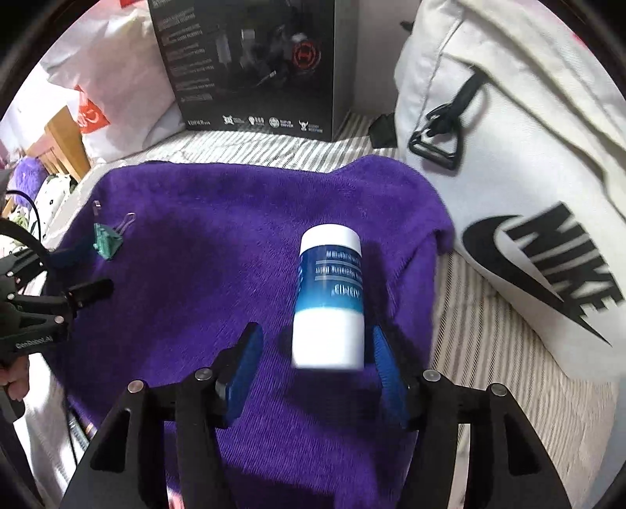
Depth to pixel (445, 136), please. Use centimetres. Answer in JSON.
=> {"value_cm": 10.8}
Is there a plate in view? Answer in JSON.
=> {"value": false}
More than 4.6 cm between the camera and the balm tube? Answer in JSON.
=> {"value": true}
Guess how far pixel (246, 352) is from the lens. Use centimetres. Answer in JSON.
=> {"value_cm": 8.4}
